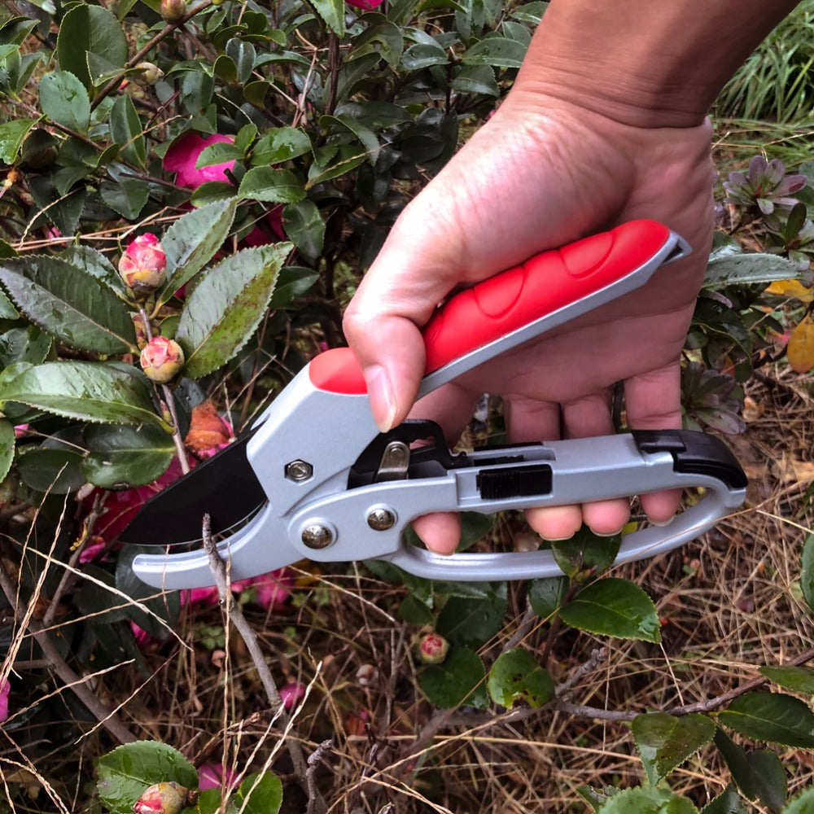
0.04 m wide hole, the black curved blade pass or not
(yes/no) yes
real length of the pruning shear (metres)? roughly 0.210 m
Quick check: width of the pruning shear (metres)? roughly 0.089 m
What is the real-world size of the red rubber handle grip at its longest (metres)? roughly 0.126 m
